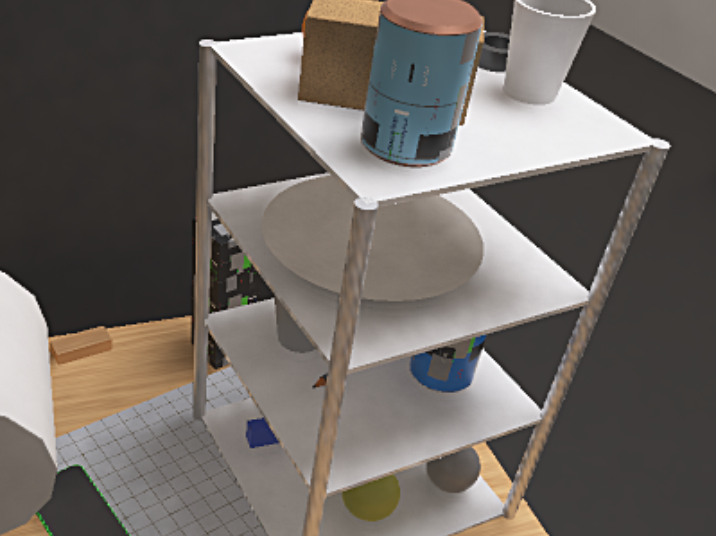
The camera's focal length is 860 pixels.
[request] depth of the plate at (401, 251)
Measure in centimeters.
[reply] 87.6 centimeters.
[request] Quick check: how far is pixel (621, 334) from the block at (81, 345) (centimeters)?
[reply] 171.6 centimeters.
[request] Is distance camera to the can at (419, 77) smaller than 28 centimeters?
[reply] No.
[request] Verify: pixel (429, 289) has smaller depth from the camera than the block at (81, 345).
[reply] Yes.
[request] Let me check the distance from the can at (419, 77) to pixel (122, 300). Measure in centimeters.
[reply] 91.0 centimeters.
